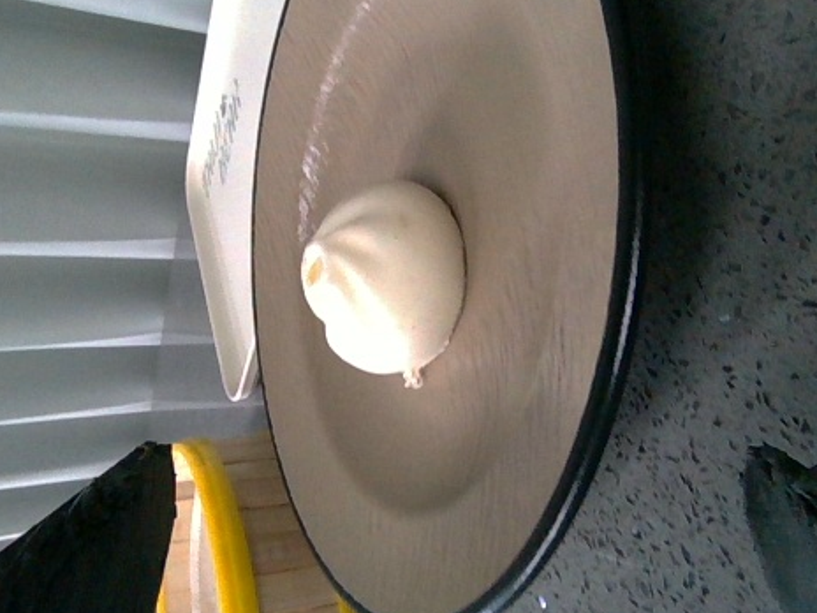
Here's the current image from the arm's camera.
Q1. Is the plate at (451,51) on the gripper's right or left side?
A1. My answer: right.

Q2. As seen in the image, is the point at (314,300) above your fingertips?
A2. Yes.

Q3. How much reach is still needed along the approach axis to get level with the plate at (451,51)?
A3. 0.142m along the approach axis.

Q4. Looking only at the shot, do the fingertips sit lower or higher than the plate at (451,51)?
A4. The fingertips are lower in the shot.

